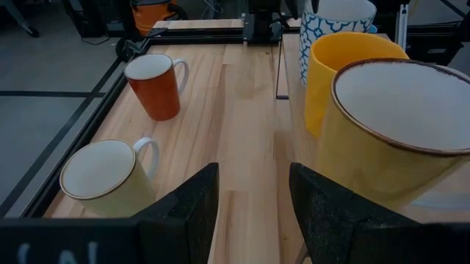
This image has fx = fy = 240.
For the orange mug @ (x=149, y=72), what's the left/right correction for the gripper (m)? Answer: left by 0.181 metres
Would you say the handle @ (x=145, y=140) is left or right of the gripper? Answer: left
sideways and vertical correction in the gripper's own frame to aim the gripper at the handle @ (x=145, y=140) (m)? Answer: left by 0.150 metres, down by 0.077 metres
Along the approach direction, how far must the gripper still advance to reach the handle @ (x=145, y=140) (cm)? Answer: 24.1 centimetres
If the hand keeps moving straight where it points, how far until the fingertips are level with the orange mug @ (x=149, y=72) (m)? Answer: 0.375 metres
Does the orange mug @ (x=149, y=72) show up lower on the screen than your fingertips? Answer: no
